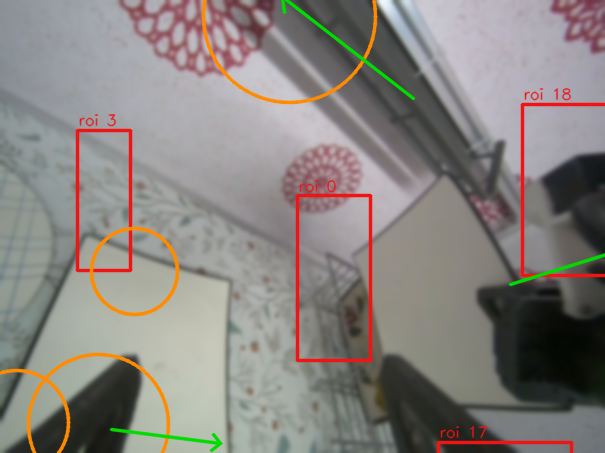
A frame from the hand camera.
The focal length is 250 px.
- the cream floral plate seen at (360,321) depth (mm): 522
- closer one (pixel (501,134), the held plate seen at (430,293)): held plate seen at (430,293)
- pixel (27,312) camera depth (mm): 215
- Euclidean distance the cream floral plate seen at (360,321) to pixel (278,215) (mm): 278
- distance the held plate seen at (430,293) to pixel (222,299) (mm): 291
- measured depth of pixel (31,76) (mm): 317
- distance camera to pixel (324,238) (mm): 701
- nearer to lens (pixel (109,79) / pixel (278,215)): pixel (109,79)
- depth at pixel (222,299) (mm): 399
